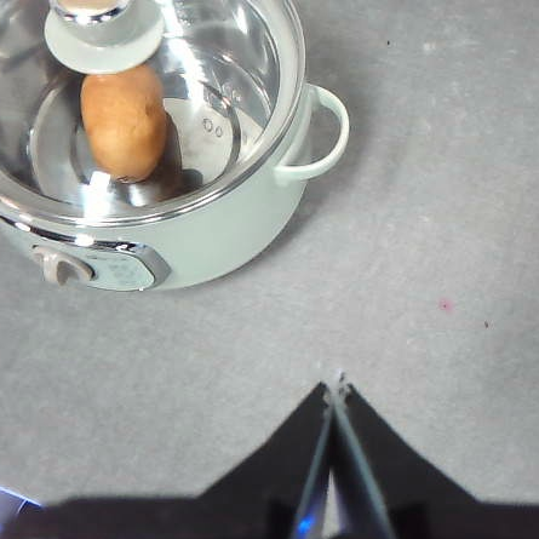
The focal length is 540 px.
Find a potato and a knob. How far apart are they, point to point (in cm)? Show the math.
Potato: pixel (124, 114), depth ≈ 38.0 cm
Knob: pixel (58, 265), depth ≈ 35.4 cm
Gap in the image plane ≈ 11.1 cm
Depth gap = 38.0 - 35.4 = 2.6 cm
Distance = √(gap in the image plane² + depth gap²) = √(11.1² + 2.6²) = 11.4 cm
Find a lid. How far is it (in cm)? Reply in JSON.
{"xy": [228, 57], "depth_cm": 44.6}
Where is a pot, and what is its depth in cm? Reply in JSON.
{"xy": [225, 187], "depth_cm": 33.6}
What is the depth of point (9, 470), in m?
0.405
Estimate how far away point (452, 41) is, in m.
0.553
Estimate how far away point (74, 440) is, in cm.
41.4
